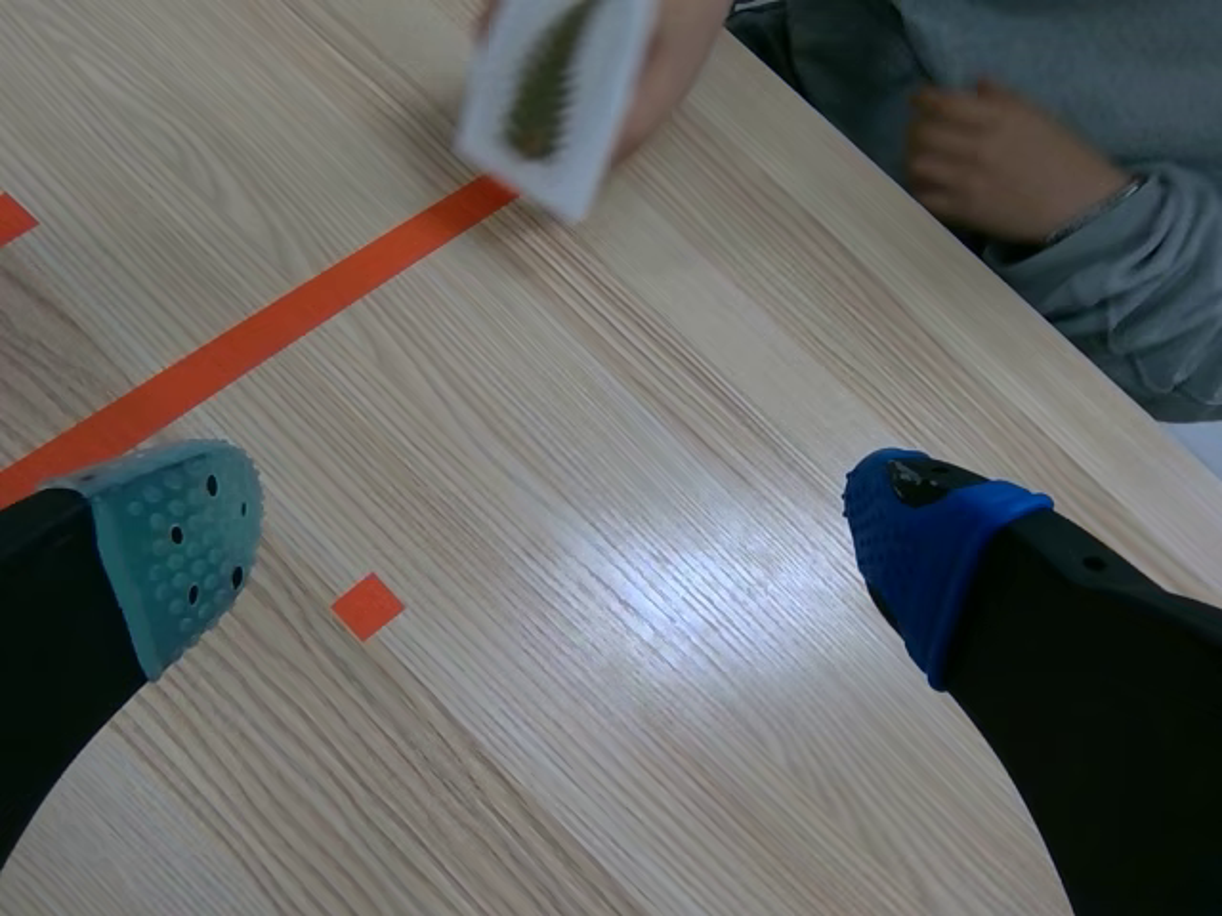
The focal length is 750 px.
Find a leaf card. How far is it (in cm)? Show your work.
Location: (550, 86)
Edge pixels: (470, 68), (622, 114)
Apparent span = √((622 - 470)² + (114 - 68)²) = 159 px
Physical span ≈ 6.8 cm
Distance from the camera = focal length · physical span / apparent span = 750 · 6.8 / 159 = 32.1 cm
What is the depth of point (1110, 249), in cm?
43.2
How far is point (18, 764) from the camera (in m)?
0.074
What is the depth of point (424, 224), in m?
0.362
